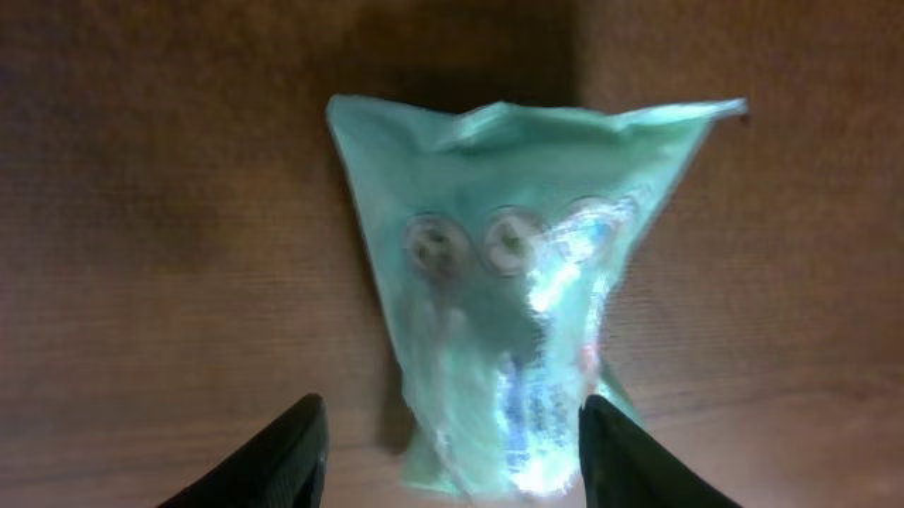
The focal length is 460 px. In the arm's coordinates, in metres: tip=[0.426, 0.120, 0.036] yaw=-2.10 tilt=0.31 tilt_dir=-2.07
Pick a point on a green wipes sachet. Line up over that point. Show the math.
Green wipes sachet: at (510, 192)
Spot straight below the gripper: (438, 400)
Error right in the picture ≈ 0.016 m
Error up in the picture ≈ 0.044 m
Picture right, in the arm's axes = (cos(yaw), sin(yaw)) = (cos(-2.10), sin(-2.10)) = (-0.505, -0.863)
Picture up, in the arm's axes = (-sin(yaw), cos(yaw)) = (0.863, -0.505)
Move = error right × picture right + error up × picture up = 0.016 × (-0.505, -0.863) + 0.044 × (0.863, -0.505) = (0.030, -0.036) m
Goal = tip + move = (0.426, 0.120) + (0.030, -0.036) = (0.456, 0.084) m
Distance to move = √(0.030² + (-0.036)²) = 0.047 m
Lined up already (within 0.02 m)? 0.047 ≥ 0.02, so no
